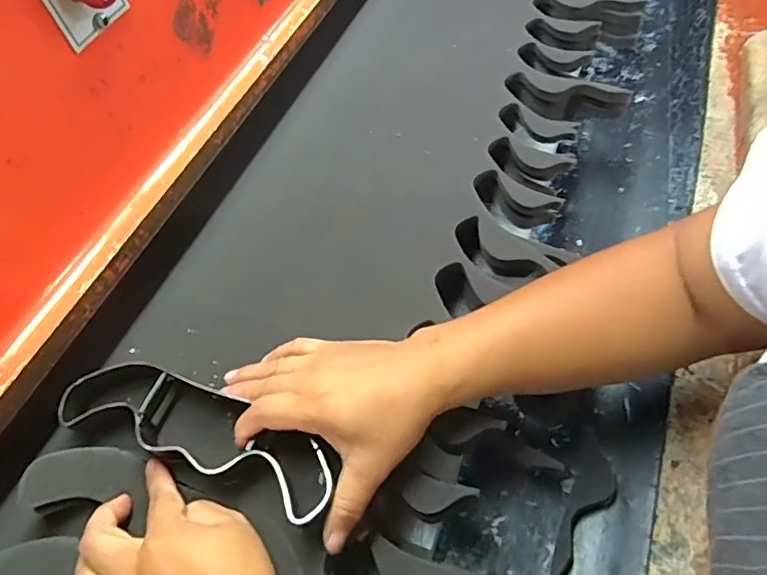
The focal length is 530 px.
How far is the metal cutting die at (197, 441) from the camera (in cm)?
38.2
